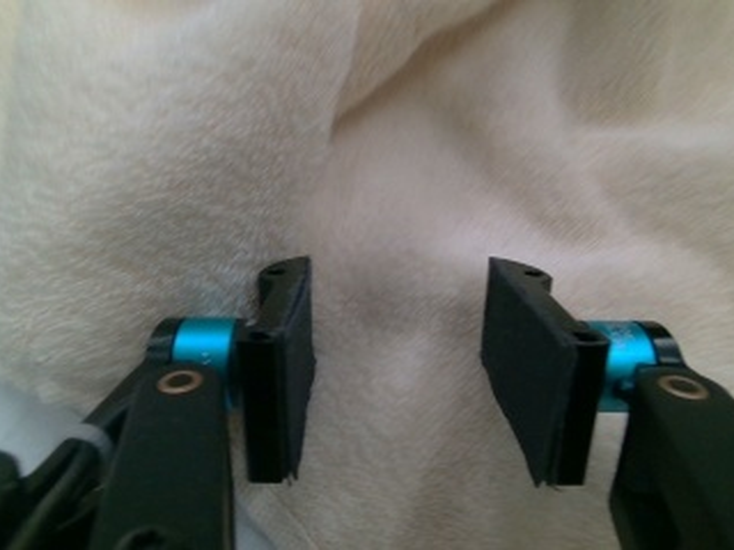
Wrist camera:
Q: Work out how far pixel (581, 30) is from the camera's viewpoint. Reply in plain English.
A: The camera is 0.168 meters from pixel (581, 30).
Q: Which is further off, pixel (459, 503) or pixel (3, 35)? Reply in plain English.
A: Pixel (3, 35).
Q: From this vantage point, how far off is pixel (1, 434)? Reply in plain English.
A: 0.093 meters from the camera.
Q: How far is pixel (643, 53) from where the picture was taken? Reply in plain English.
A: 0.165 meters from the camera.
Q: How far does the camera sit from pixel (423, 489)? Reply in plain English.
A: 0.102 meters, roughly.
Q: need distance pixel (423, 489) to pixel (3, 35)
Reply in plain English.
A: I get 0.176 meters.
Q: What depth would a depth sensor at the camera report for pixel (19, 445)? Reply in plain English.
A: Approximately 0.087 meters.
